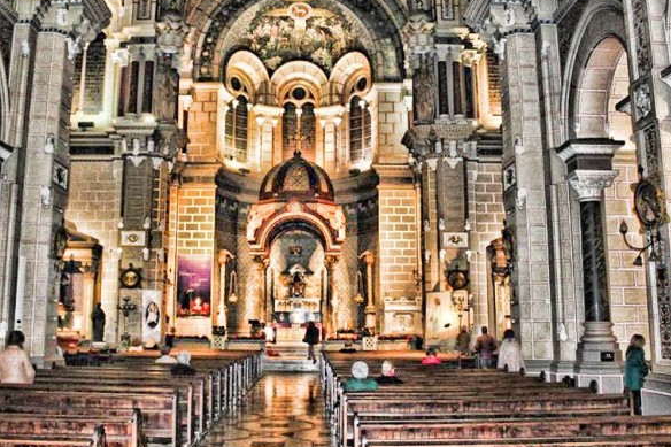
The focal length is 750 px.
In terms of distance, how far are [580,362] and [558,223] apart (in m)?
2.31

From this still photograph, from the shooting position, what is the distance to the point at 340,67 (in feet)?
108

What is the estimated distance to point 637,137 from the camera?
9.57 m

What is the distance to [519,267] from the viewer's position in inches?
509

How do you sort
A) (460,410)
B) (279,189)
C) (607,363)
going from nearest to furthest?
(460,410) < (607,363) < (279,189)

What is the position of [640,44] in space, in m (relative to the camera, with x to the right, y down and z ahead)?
(3.89, -2.29, 9.59)

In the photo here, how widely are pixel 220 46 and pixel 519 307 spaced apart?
1946 centimetres

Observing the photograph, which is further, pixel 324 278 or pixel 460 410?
pixel 324 278

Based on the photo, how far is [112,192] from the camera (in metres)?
22.7

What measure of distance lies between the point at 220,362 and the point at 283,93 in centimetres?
2081

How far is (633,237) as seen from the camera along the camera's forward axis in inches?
510

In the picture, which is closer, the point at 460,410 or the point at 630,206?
the point at 460,410

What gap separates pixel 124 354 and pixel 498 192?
1168 cm

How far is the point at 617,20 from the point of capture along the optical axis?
35.7ft

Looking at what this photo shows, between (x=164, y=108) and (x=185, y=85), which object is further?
(x=185, y=85)

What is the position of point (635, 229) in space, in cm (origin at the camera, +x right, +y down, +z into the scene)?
(509, 9, 1283)

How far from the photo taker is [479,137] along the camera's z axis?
22696 mm

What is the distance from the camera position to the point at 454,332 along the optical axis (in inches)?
847

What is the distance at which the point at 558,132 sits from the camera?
503 inches

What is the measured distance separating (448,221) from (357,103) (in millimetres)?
11746

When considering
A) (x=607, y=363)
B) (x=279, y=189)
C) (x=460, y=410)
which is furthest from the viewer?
(x=279, y=189)

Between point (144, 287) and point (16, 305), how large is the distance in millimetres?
8844

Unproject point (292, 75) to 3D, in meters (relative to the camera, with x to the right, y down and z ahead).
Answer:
(-1.95, -6.72, 33.62)
